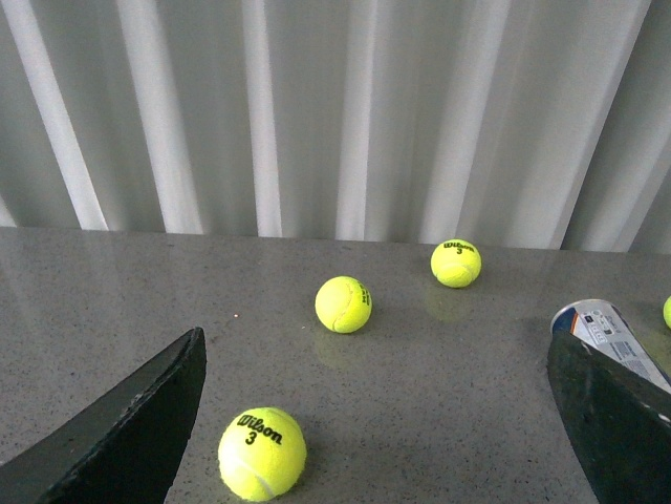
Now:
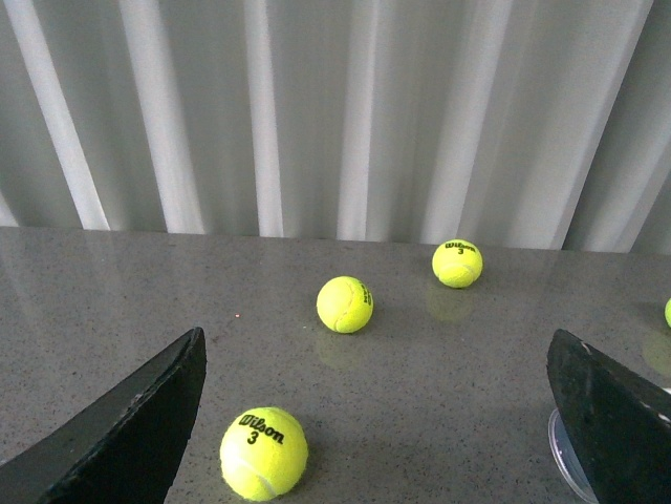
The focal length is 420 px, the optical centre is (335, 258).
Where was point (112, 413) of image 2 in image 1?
on the gripper
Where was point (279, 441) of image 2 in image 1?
[277, 441]
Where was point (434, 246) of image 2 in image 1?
[433, 246]
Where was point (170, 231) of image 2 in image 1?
[168, 231]
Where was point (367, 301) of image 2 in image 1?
[365, 301]
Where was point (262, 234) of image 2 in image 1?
[261, 234]
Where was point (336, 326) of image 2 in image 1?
[334, 326]
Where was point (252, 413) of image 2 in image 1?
[250, 413]
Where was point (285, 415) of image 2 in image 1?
[284, 415]
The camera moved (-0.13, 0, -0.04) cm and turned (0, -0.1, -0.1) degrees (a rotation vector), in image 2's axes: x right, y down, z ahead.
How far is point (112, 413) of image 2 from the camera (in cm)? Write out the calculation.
In image 1: it moves with the camera, so can't triangulate
Depth ≈ 7.0 cm
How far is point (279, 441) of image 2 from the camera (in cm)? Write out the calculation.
In image 1: (277, 441)
Lens distortion: small
With the camera's turn undone = (277, 441) rotated by (0, 0.1, 0.1) degrees = (277, 441)
Shift in x = 277 - 279 = -2 px, too small to triangulate
Depth ≈ 31.7 cm
